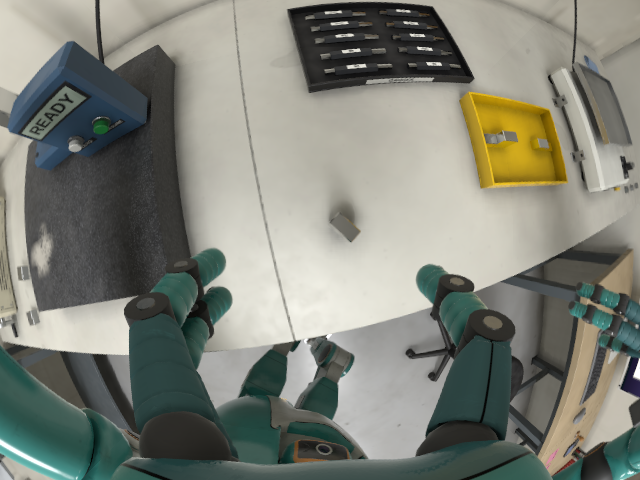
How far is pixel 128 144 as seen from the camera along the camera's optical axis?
0.847 feet

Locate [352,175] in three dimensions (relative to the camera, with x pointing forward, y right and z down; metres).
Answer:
(0.333, 0.045, -0.090)

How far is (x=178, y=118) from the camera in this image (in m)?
0.326

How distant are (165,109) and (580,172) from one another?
2.887 feet

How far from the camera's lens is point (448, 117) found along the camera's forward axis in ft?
1.089

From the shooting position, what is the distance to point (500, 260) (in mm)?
341

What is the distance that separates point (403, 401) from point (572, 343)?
1050 mm

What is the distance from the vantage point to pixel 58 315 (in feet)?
1.096

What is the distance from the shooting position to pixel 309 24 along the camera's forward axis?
0.319m

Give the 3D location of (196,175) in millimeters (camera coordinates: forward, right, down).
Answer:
(330, -186, -97)

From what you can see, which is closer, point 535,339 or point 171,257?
point 171,257

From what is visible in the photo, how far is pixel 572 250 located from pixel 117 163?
194.9cm

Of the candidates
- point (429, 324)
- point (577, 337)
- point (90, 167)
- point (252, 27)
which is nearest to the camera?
point (90, 167)

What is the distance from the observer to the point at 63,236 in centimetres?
26.0

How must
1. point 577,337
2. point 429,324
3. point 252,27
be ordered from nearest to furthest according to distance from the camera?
point 252,27 < point 577,337 < point 429,324

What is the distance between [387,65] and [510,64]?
337mm

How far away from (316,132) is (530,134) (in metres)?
0.428

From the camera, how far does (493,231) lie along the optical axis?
13.34 inches

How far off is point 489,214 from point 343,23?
1.343ft

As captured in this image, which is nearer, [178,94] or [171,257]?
[171,257]

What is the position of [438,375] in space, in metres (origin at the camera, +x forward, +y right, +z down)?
(1.165, 0.690, 0.788)

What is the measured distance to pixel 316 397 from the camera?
63.8 centimetres
